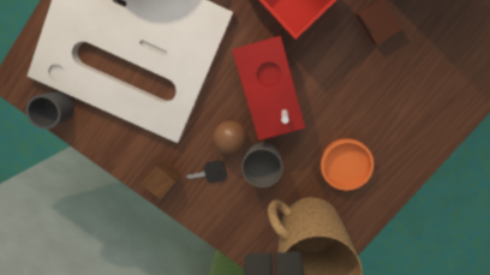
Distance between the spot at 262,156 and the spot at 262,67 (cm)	12
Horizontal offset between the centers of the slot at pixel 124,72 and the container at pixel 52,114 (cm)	10
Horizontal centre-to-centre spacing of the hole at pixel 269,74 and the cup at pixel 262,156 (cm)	11
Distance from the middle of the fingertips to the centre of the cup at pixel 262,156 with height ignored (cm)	9
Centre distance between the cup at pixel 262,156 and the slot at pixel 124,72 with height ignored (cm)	20
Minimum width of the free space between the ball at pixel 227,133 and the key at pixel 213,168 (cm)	2
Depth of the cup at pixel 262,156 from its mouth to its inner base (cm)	4
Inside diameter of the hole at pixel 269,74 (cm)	3
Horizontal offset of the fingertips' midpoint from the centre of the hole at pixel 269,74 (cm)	2
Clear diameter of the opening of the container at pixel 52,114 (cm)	3
